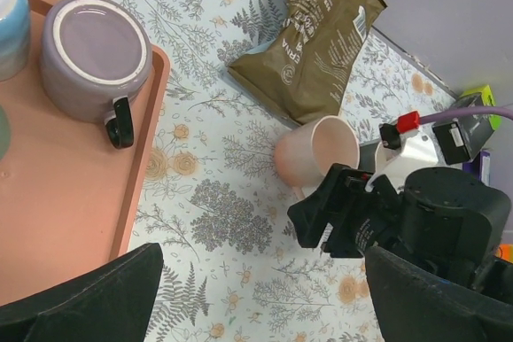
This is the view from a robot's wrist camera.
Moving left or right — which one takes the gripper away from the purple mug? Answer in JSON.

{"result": "right"}

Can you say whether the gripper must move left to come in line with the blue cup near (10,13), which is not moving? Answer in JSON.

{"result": true}

